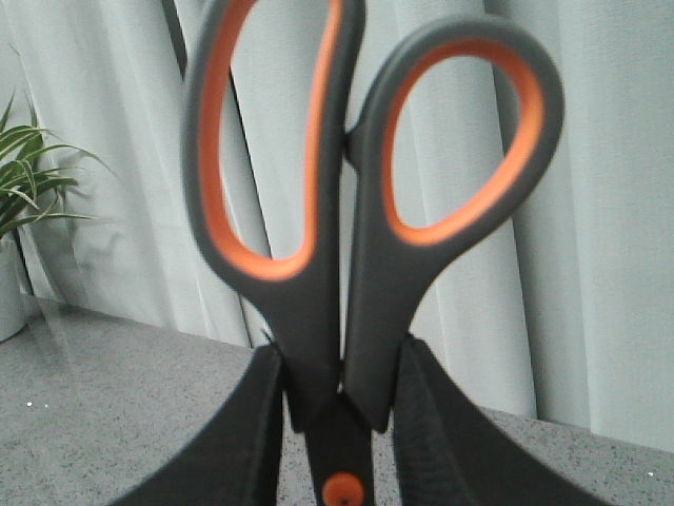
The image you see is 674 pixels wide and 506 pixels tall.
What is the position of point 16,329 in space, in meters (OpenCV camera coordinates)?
(-0.507, 0.136, 0.813)

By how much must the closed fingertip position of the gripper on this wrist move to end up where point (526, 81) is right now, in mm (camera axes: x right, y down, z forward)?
(42, -69, 4)

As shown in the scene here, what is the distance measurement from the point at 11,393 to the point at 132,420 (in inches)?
8.17

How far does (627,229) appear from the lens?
0.360m

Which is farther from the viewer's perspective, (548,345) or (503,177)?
(548,345)

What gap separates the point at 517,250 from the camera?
0.432 meters

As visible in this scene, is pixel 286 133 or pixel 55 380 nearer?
pixel 286 133

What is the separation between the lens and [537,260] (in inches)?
16.77

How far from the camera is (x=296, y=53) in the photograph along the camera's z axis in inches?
18.78

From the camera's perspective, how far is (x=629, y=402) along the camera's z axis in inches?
15.71

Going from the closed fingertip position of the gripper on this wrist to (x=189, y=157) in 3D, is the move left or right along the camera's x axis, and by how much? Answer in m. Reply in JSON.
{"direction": "left", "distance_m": 0.034}

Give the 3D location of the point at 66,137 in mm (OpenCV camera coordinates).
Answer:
(-374, -143, 711)

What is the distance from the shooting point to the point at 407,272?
0.119m

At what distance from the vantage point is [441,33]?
0.368 ft

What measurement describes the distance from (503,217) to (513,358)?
353mm

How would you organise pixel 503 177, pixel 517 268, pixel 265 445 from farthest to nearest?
pixel 517 268 → pixel 503 177 → pixel 265 445

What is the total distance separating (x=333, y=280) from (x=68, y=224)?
78.5 centimetres

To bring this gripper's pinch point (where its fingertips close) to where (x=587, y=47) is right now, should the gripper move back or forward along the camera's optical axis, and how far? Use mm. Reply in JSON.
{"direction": "forward", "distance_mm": 211}

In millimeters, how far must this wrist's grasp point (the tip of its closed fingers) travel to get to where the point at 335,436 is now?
16

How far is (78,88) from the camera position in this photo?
0.671 meters

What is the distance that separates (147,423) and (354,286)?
0.475m

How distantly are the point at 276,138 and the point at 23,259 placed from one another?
68.4 centimetres

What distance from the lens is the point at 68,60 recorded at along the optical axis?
663 millimetres

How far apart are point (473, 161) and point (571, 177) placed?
7.1 centimetres

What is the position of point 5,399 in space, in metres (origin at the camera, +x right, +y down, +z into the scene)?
(-0.392, 0.183, 0.609)

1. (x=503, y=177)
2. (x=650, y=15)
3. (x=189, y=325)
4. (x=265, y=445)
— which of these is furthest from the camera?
(x=189, y=325)

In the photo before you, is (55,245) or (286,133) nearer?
(286,133)
